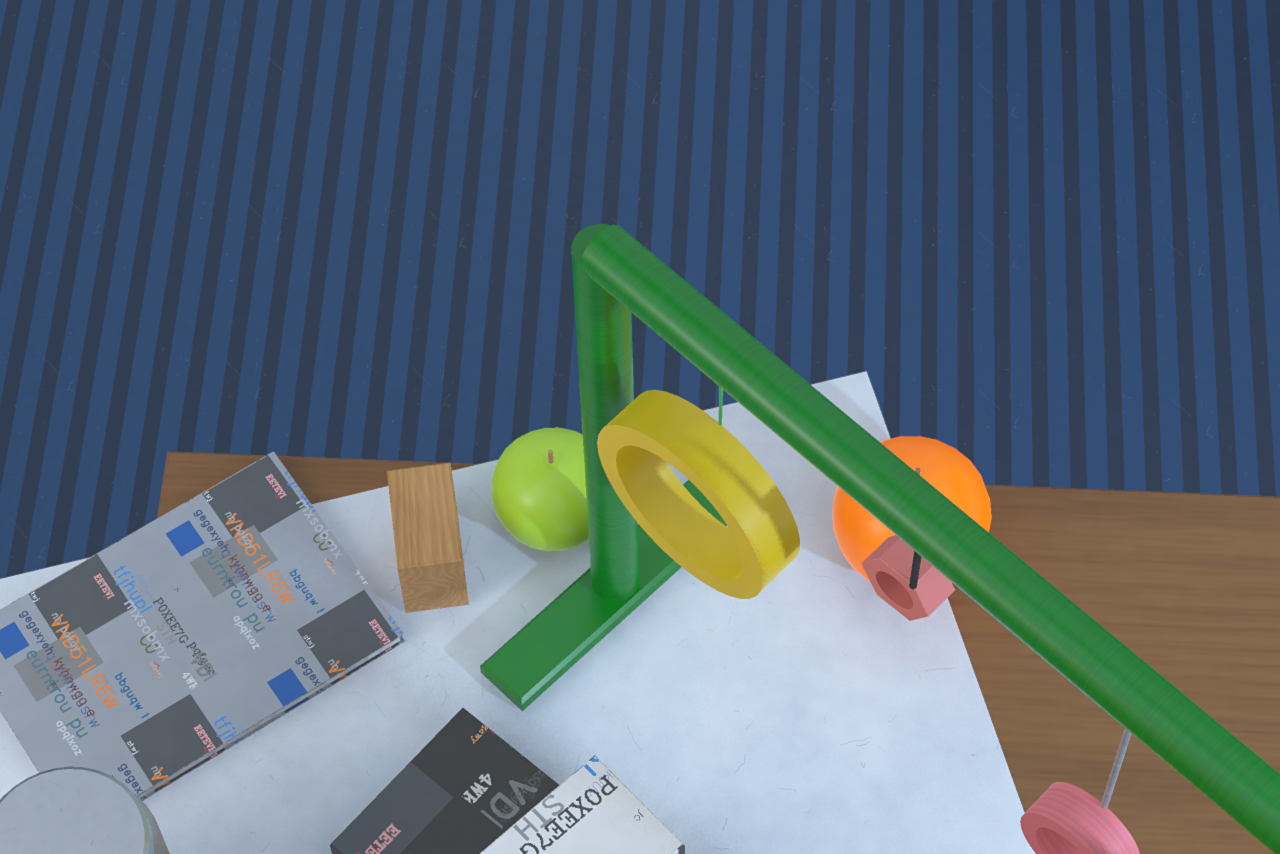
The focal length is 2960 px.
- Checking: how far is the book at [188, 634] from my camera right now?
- 4.9 feet
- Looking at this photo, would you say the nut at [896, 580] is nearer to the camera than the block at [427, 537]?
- yep
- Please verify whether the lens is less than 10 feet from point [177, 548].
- yep
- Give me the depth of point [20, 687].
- 4.8 feet
